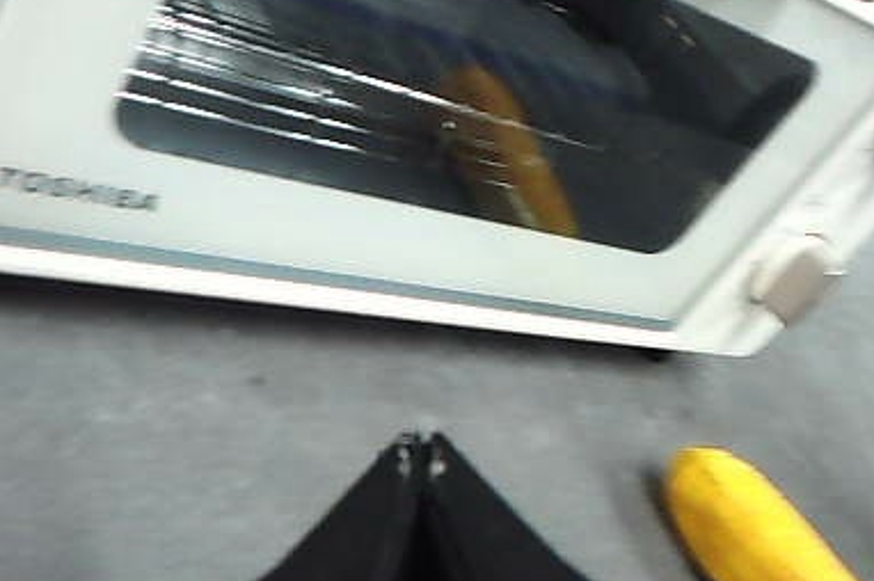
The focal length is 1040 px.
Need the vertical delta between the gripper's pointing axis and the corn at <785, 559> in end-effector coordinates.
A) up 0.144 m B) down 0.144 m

B) down 0.144 m

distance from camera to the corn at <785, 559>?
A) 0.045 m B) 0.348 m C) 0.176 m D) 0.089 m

B) 0.348 m

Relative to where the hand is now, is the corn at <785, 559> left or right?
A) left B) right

B) right

